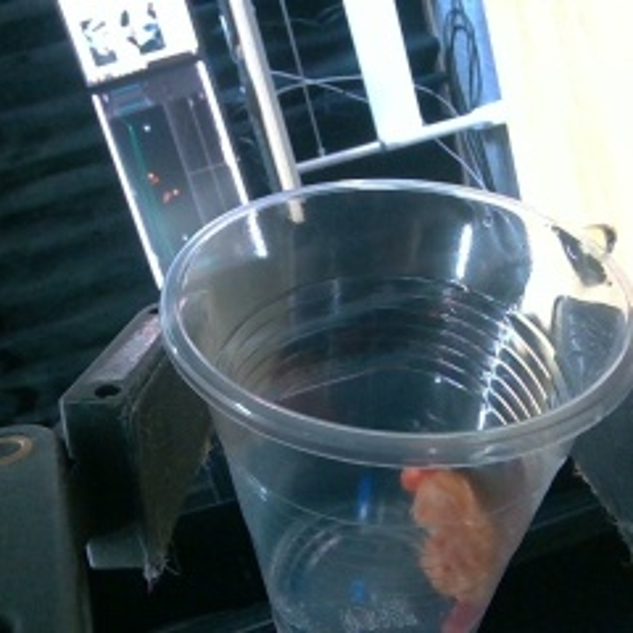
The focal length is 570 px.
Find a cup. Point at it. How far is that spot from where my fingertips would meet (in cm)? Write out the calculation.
Where the fingertips would meet: pixel (384, 350), depth ~ 11.2 cm
Cup: pixel (404, 331), depth ~ 12.9 cm
Forward = object depth - fingertip depth = 12.9 - 11.2 = 1.7 cm
Right of the fingertips ~ 0.6 cm
Down from the fingertips ~ -0.3 cm
Total distance = sqrt(forward**2 + right**2 + down**2) = sqrt(1.7**2 + 0.6**2 + (-0.3)**2) = 1.8 cm
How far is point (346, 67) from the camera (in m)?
1.98
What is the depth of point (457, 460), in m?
0.06
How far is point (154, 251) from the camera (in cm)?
193.4
